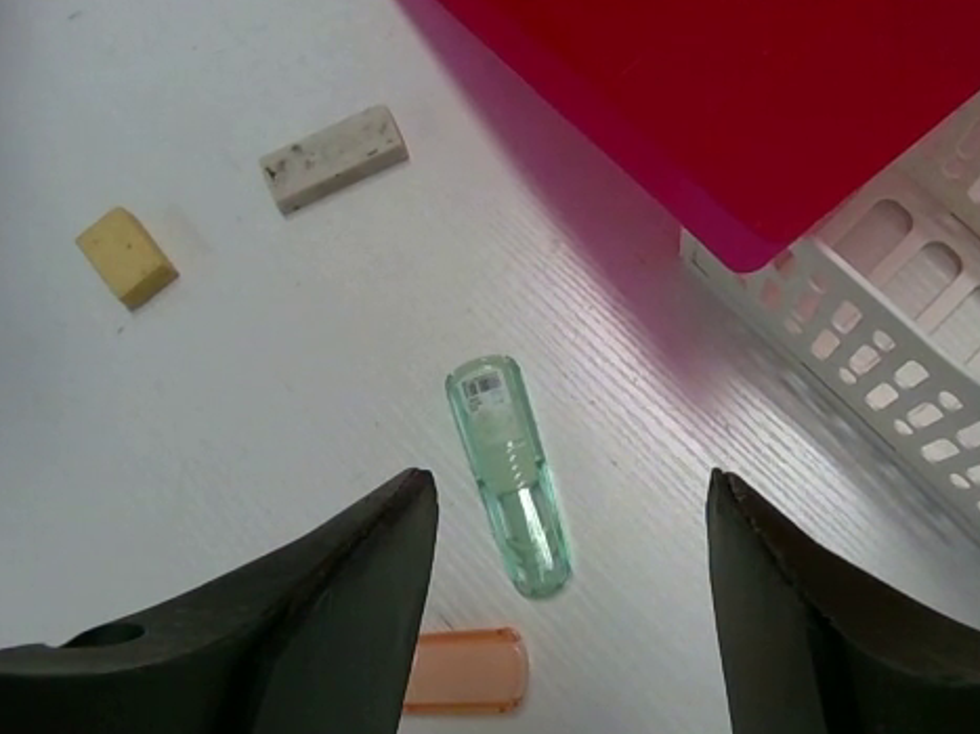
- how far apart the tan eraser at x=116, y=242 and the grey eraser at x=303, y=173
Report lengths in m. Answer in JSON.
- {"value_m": 0.076}
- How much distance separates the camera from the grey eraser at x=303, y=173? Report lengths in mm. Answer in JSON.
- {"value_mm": 314}
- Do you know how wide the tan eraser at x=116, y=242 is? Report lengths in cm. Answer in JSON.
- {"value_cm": 2.3}
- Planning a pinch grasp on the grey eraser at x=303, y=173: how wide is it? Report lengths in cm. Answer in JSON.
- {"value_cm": 2.3}
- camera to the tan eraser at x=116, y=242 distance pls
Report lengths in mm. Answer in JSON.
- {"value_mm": 313}
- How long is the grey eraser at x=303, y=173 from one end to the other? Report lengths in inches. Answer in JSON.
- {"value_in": 2.1}
